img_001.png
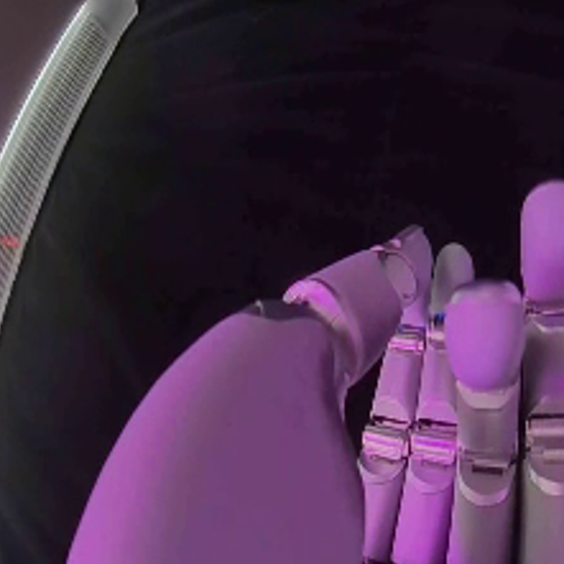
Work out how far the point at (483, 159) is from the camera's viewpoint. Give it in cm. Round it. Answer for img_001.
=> 62
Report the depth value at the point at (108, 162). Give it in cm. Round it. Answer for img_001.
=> 112
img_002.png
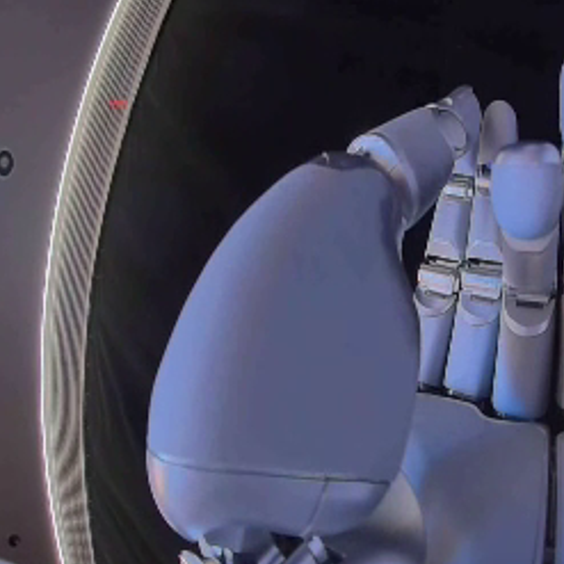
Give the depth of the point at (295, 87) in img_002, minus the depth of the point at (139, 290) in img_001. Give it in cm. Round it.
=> -13
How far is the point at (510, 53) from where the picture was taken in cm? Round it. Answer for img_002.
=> 42
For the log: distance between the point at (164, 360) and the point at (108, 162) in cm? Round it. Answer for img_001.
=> 69
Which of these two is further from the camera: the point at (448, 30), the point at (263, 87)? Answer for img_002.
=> point at (263, 87)
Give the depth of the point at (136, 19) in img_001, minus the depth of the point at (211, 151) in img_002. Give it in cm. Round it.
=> 53
